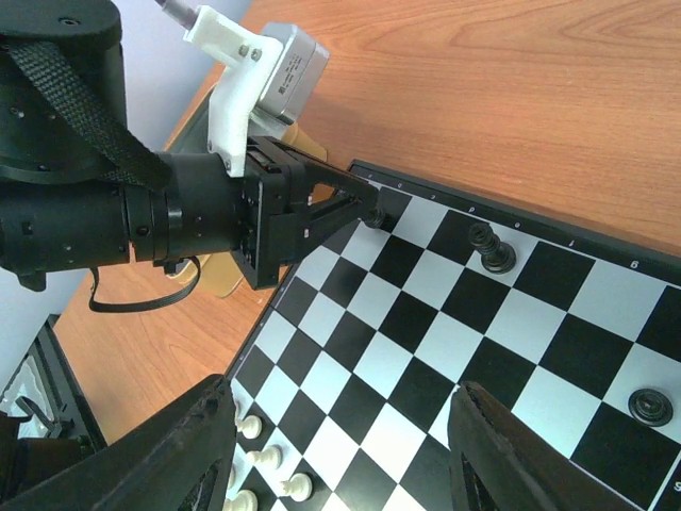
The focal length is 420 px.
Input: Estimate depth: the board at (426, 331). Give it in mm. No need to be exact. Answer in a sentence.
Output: The estimated depth of the board at (426, 331) from the camera is 256mm.
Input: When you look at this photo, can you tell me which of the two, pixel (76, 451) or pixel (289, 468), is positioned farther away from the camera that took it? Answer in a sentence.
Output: Of pixel (76, 451) and pixel (289, 468), the camera is farther from pixel (76, 451).
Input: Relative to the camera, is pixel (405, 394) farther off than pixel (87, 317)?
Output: no
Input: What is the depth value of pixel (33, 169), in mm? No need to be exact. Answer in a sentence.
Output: As far as I can tell, pixel (33, 169) is 157mm from the camera.
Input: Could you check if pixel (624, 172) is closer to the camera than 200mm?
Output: no
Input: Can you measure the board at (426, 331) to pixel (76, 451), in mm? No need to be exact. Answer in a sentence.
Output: The 3D distance between the board at (426, 331) and pixel (76, 451) comes to 394mm.
